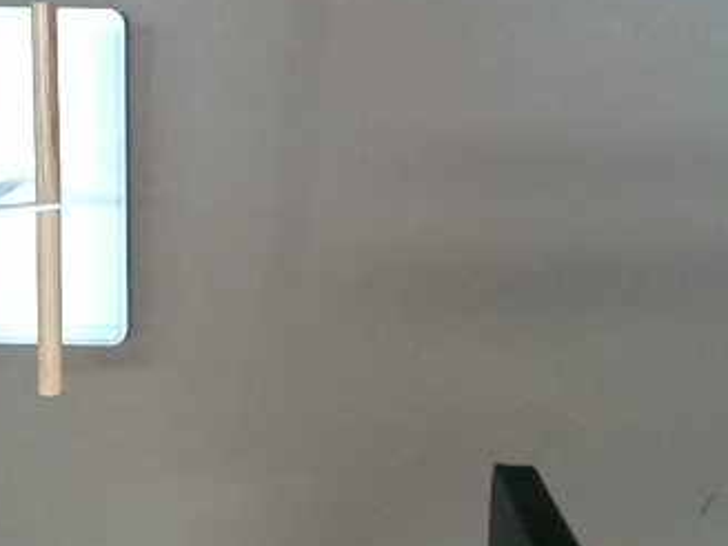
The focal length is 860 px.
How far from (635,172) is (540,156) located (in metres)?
0.072

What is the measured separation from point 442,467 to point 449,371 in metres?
0.076

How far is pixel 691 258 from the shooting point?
0.660m

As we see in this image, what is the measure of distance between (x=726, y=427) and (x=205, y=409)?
398 millimetres

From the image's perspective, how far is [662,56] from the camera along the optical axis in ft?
2.043

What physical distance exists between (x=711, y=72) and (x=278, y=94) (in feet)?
1.024

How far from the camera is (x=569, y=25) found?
2.004 ft

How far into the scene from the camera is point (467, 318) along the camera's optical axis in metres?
0.653

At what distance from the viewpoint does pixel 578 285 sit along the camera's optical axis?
655 mm

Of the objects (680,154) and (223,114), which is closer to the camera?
(223,114)

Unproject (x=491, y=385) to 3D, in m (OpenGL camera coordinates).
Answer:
(0.094, -0.083, -0.667)

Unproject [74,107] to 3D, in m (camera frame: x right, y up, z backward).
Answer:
(-0.204, 0.116, -0.583)

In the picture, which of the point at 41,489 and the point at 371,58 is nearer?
the point at 371,58

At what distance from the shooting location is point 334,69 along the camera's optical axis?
60.1 cm

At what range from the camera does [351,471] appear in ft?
2.203

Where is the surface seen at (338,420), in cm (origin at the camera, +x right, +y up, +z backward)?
(-2.0, -11.0, -66.1)

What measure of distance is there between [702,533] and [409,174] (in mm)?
367

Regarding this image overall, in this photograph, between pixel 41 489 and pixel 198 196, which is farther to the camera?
pixel 41 489

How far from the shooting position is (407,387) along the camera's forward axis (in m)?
0.660

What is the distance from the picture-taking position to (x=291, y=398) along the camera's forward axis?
2.144 ft

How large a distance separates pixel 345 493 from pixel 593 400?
0.201 meters
